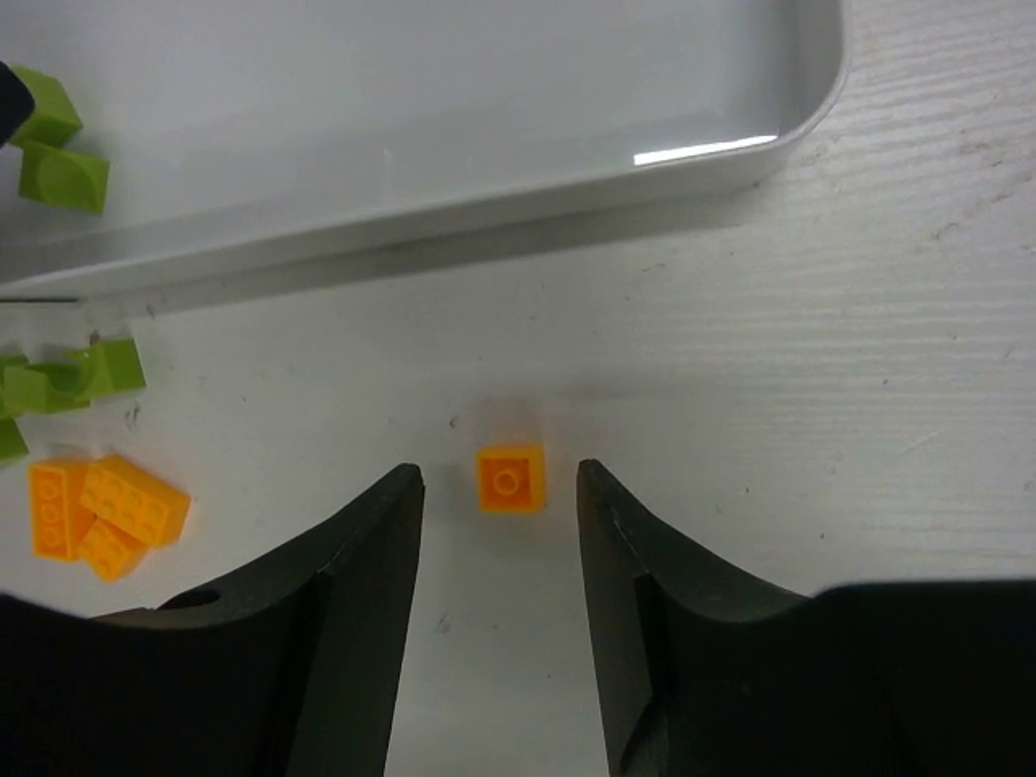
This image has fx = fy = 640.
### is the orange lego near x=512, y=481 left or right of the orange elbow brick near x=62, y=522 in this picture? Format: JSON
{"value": "right"}

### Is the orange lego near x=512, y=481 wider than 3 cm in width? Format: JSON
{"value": false}

